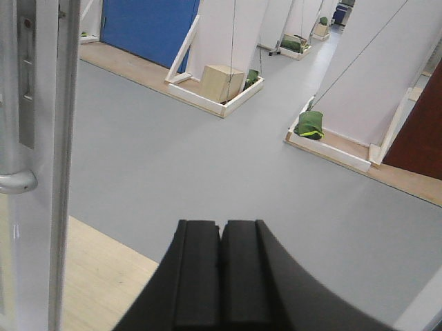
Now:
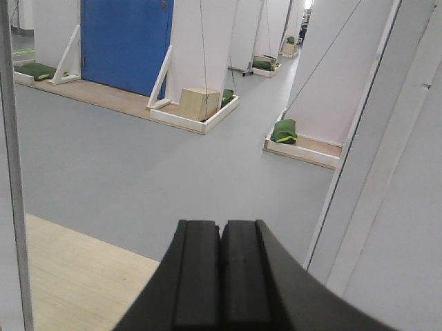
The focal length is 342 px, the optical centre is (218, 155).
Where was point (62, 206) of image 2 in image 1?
hidden
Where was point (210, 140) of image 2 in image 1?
[229, 125]
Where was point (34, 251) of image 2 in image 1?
hidden
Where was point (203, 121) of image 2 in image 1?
[223, 103]
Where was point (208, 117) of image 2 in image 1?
[229, 99]
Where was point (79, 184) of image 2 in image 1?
[84, 162]
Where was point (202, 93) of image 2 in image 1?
[225, 73]
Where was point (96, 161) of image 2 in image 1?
[105, 137]
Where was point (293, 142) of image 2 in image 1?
[318, 138]
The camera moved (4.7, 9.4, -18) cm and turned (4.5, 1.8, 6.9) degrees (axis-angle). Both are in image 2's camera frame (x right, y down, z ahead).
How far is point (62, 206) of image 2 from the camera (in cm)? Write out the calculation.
Match in image 1: hidden, so can't triangulate
Depth by eye ≈ 169.3 cm
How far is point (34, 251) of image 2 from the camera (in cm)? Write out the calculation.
Match in image 1: hidden, so can't triangulate
Depth by eye ≈ 138.6 cm
